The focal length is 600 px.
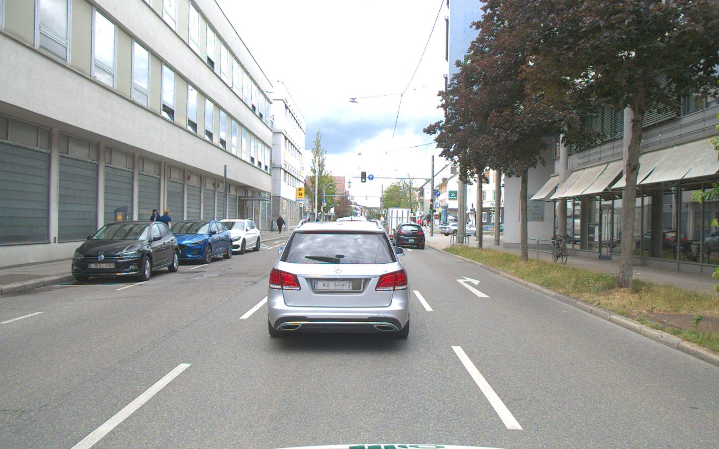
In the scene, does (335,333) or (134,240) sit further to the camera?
(134,240)

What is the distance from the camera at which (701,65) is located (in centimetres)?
1215

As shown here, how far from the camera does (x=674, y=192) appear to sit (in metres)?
23.0

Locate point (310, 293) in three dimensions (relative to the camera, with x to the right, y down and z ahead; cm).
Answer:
(-63, 79, 692)

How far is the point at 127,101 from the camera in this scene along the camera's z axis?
870 inches

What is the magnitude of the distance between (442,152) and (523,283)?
16.1 meters

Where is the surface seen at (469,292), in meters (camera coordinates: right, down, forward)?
(2.36, 1.53, 13.66)

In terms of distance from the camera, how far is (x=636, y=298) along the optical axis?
38.4ft

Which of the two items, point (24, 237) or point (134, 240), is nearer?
point (134, 240)

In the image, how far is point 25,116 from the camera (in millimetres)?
16505

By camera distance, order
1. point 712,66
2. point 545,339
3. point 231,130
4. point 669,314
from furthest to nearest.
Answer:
point 231,130 → point 712,66 → point 669,314 → point 545,339

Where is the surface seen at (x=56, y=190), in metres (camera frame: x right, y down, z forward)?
(-9.69, -0.91, 18.98)

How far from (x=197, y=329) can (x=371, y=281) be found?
2921mm

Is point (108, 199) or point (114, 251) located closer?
point (114, 251)

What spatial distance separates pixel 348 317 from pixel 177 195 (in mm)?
26568

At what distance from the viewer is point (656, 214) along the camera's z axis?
22.7 m

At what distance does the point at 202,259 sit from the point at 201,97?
49.2 feet

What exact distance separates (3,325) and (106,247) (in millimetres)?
5756

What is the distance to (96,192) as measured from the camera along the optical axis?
21950 mm

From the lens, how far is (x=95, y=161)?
71.5 ft

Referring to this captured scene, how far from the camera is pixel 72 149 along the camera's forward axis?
2009 centimetres

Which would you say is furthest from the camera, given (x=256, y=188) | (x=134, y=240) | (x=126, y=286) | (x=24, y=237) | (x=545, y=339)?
(x=256, y=188)

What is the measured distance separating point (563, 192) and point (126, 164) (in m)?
19.6
